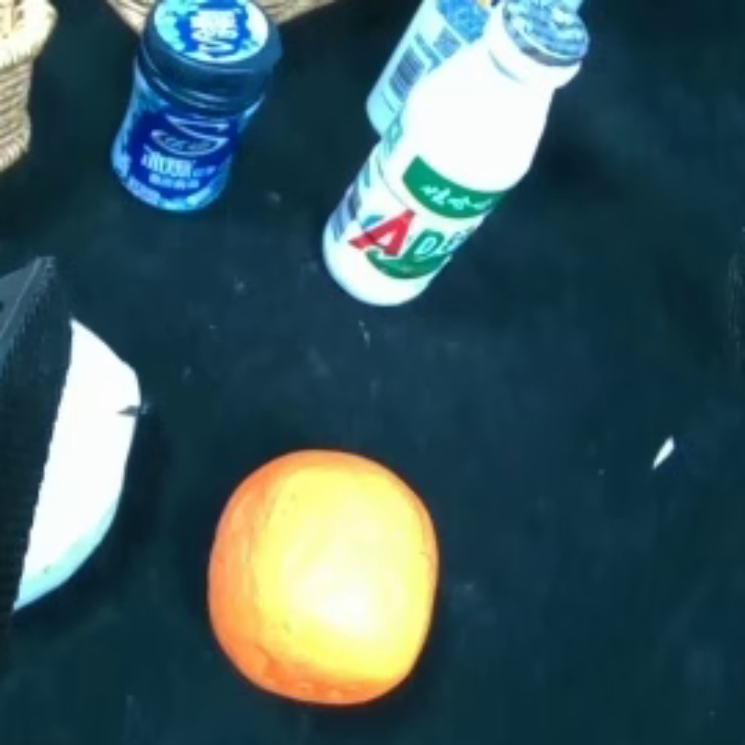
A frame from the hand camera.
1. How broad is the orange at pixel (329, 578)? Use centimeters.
I'd put it at 6.8cm.
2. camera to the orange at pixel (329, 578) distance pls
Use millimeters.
249mm or so.
